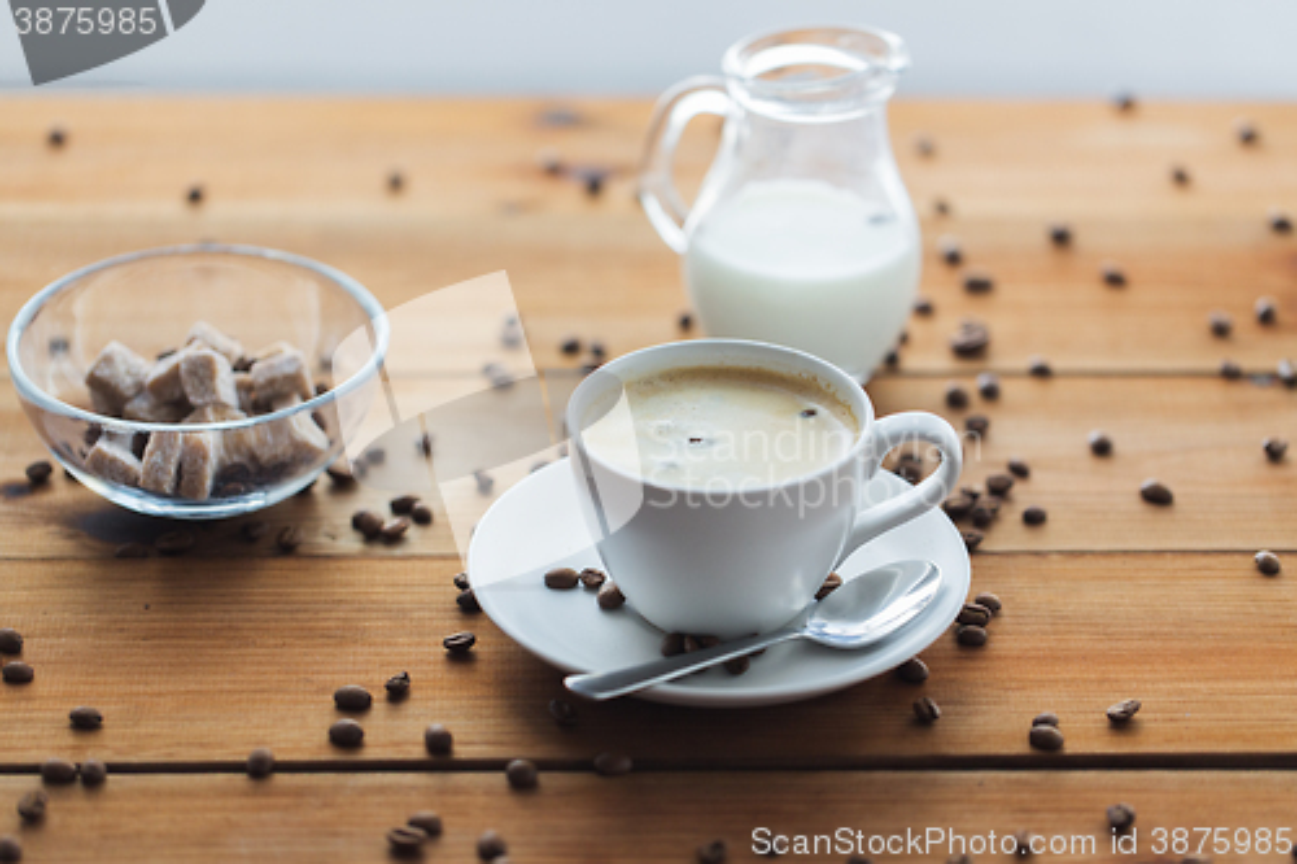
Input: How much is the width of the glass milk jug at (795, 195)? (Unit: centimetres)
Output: 9.6 centimetres
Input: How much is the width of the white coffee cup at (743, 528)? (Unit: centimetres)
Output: 10.7 centimetres
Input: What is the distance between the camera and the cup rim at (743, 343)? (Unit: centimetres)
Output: 63.4 centimetres
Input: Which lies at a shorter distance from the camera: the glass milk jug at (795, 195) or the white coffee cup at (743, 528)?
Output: The white coffee cup
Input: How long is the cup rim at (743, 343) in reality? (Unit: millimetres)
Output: 95 millimetres
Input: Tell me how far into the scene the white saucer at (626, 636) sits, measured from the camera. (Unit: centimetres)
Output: 60.0 centimetres
